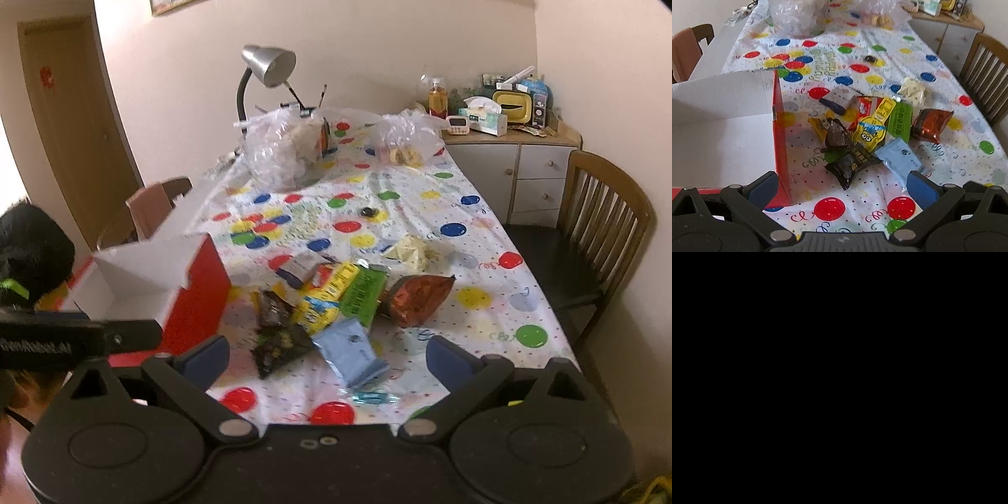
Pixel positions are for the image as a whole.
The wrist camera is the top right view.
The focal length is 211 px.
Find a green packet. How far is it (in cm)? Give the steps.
Pixel: (900, 120)
Edge pixels: (890, 115), (911, 125)
Size in the image = √((911 - 890)² + (125 - 115)²) = 23 px
True size ≈ 4.2 cm
Distance = focal length · true size / size in the image = 211 · 4.2 / 23 = 38.5 cm
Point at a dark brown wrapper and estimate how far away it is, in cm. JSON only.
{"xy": [837, 137], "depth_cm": 33.2}
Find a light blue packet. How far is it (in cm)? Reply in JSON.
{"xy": [899, 158], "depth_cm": 32.5}
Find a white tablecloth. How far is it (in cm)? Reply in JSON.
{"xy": [892, 65], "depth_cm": 54.0}
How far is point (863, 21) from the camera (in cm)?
72.5
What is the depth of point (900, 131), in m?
0.355
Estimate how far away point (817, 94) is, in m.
0.441
